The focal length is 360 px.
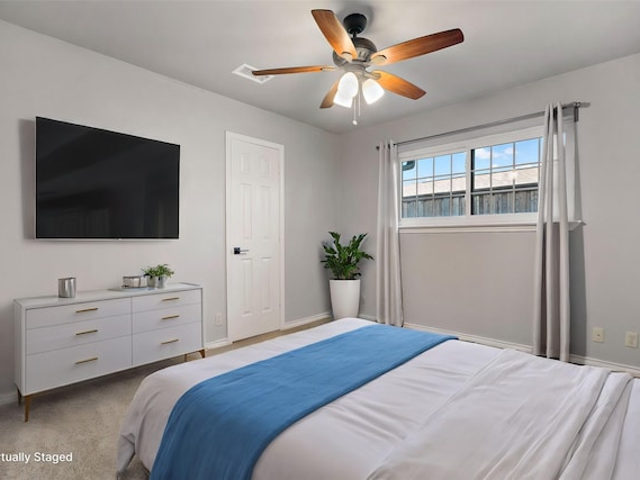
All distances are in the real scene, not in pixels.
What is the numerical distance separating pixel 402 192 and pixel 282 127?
1607 mm

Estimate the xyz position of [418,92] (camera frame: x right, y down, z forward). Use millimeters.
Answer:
(707, -1050, 2548)

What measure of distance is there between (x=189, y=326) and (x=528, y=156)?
11.3 feet

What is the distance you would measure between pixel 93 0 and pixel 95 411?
8.32 ft

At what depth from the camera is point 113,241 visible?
2925mm

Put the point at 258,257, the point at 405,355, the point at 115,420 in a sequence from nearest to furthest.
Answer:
the point at 405,355 → the point at 115,420 → the point at 258,257

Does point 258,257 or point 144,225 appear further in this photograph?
point 258,257

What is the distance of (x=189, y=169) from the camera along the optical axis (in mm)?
3386

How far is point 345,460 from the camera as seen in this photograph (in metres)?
0.96

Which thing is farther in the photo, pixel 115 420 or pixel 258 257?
pixel 258 257

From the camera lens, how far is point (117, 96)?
293 cm

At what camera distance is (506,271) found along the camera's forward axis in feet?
11.3

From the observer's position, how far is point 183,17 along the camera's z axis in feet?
7.75

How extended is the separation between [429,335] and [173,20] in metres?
2.58

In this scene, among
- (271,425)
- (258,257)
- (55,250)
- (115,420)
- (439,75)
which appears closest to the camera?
(271,425)

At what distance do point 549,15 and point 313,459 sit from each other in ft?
9.28

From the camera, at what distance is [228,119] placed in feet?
12.1

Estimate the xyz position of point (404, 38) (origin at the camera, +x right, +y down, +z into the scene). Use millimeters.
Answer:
(599, -1426, 2535)

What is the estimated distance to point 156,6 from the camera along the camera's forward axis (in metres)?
2.26

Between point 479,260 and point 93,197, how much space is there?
11.4 feet

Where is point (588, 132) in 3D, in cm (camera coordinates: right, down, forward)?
(227, -91, 298)

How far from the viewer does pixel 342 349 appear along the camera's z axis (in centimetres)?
184
